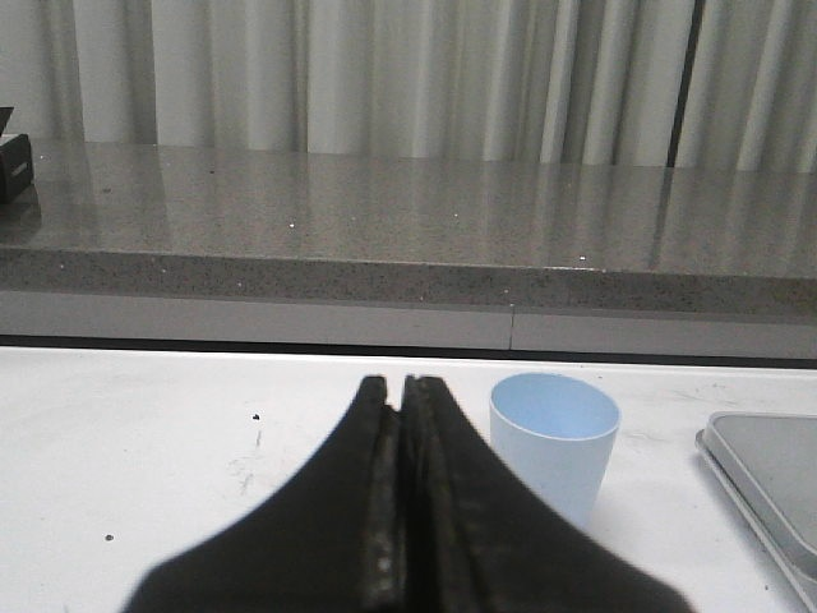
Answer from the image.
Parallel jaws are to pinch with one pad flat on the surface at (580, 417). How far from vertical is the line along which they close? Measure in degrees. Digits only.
81
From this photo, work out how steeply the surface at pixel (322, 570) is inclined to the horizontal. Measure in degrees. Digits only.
18
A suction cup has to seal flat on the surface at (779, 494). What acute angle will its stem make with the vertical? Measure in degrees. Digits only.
3
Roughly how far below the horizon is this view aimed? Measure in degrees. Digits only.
22
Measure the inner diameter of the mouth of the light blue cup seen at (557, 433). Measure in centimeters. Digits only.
7.2
